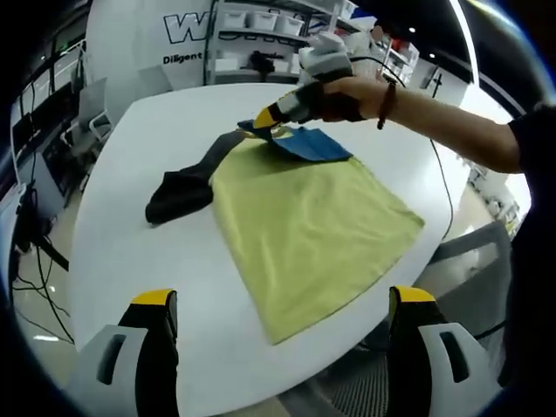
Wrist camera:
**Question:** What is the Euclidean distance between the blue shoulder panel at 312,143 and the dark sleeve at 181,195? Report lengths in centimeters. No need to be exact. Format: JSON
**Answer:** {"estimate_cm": 33}

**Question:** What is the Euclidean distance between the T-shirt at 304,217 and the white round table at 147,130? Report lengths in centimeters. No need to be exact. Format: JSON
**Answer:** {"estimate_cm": 52}

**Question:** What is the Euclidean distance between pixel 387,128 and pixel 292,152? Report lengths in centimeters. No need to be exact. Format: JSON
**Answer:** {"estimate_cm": 70}

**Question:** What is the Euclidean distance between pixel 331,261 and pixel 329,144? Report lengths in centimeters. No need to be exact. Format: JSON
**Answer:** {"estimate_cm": 33}

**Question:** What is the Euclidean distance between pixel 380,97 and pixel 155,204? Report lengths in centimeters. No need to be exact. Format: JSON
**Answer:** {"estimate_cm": 35}

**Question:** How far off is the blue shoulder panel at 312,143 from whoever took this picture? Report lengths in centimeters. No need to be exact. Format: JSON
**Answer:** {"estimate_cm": 44}

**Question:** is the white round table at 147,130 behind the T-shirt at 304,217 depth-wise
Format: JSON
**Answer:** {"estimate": true}

